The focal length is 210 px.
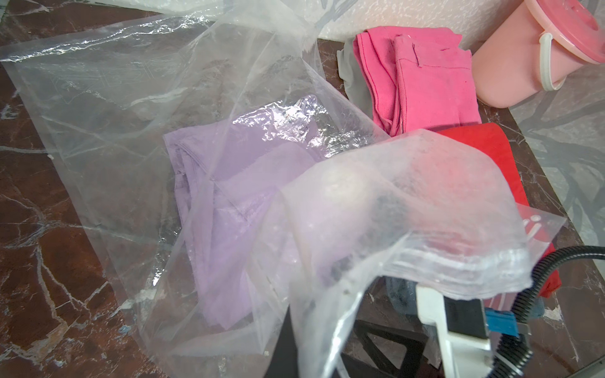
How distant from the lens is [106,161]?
288 mm

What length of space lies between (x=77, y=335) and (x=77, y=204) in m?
0.139

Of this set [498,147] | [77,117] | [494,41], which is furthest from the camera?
[494,41]

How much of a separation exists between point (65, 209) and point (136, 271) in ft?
0.371

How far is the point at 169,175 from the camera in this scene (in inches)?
11.91

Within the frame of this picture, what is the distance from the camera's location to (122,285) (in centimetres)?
24.8

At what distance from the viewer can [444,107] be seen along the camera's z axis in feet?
1.268

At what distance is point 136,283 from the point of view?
252 millimetres

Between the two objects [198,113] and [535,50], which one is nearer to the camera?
[198,113]

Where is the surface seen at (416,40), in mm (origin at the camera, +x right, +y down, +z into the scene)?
(219, -263, 404)

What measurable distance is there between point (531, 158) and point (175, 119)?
846 millimetres

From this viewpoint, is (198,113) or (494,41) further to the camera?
(494,41)

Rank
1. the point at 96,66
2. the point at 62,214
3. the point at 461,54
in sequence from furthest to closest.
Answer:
the point at 461,54
the point at 96,66
the point at 62,214

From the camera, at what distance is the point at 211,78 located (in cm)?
37.7

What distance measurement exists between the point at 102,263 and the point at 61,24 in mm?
375

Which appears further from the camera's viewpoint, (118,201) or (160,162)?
(160,162)

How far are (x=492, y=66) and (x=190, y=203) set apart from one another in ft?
2.430

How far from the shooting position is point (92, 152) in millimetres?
287

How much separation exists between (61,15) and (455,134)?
677 mm

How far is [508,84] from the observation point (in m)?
0.526

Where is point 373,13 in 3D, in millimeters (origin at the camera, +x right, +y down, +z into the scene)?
(173, -390, 506)

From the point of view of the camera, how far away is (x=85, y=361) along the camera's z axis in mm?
219

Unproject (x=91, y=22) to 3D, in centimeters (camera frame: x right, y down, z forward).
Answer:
(-35.2, -26.0, 35.5)
